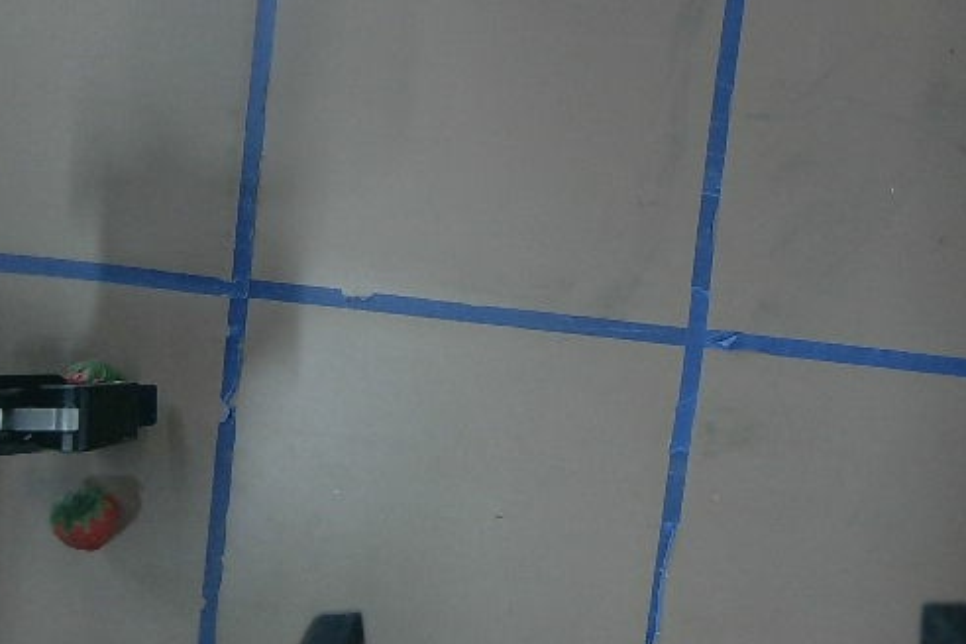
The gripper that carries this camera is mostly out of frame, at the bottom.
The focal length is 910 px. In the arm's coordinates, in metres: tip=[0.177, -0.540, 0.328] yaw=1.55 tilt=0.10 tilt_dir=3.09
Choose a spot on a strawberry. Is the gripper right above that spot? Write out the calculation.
Strawberry: pixel (87, 513)
Going straight down, the gripper lands at: (597, 404)
Offset right in the image ≈ -0.264 m
Offset up in the image ≈ -0.049 m
Image right, in the arm's axes = (cos(yaw), sin(yaw)) = (cos(1.55), sin(1.55)) = (0.021, 1.000)
Image up, in the arm's axes = (-sin(yaw), cos(yaw)) = (-1.000, 0.021)
Move = offset right × image right + offset up × image up = -0.264 × (0.021, 1.000) + (-0.049) × (-1.000, 0.021) = (0.043, -0.265) m
New position = tip + move = (0.177, -0.540) + (0.043, -0.265) = (0.220, -0.805) m
Distance to move = √(0.043² + (-0.265)²) = 0.268 m
Lined up (within 0.02 m)? 0.268 ≥ 0.02, so no
